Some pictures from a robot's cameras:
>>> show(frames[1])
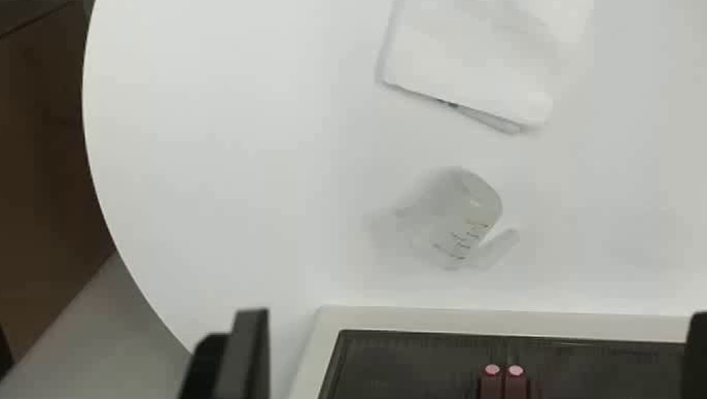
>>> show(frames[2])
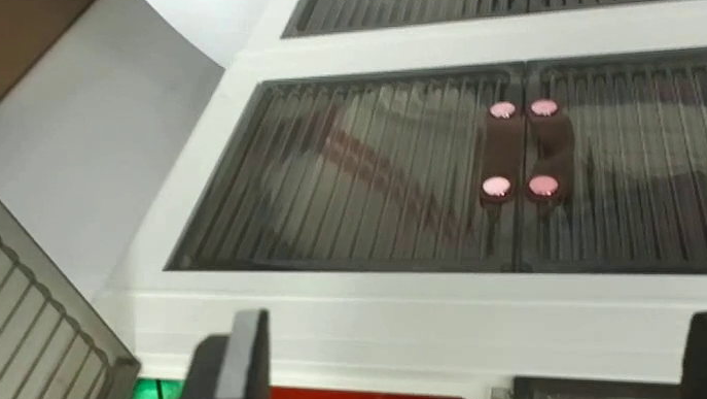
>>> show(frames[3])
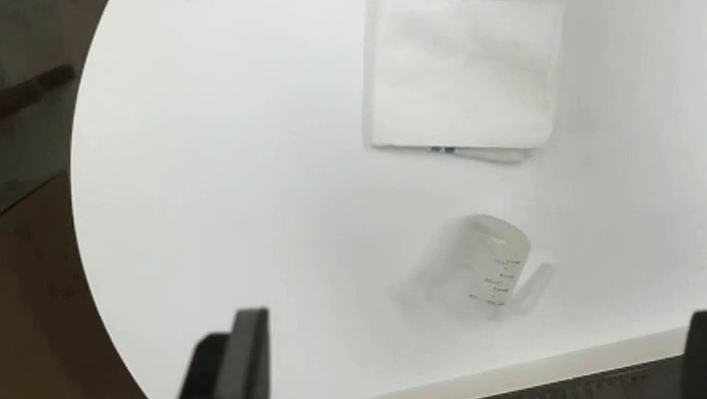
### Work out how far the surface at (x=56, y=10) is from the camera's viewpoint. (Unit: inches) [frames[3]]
55.1

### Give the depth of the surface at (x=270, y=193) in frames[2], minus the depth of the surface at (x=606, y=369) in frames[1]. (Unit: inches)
-13.5

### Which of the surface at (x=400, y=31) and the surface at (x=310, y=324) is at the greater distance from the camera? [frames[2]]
surface at (x=400, y=31)

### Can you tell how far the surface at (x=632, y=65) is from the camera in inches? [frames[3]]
28.4

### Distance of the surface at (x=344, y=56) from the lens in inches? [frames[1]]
31.3

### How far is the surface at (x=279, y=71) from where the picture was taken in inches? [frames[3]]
29.7

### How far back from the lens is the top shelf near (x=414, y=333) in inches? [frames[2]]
14.1

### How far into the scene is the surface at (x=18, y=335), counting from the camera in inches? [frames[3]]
50.5

